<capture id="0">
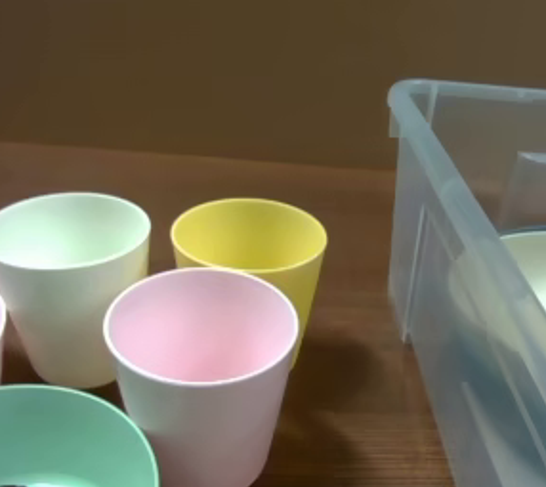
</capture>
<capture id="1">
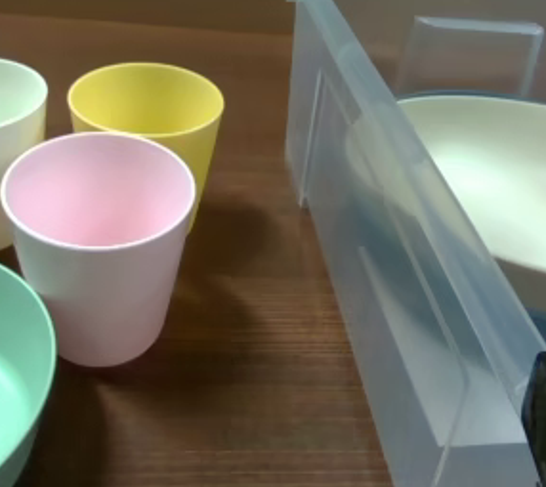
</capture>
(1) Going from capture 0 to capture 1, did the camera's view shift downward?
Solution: yes
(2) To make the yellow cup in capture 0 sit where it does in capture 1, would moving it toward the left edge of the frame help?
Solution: yes
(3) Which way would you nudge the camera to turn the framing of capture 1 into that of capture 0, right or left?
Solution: left
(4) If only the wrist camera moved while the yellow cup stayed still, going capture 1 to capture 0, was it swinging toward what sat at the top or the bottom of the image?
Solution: the top
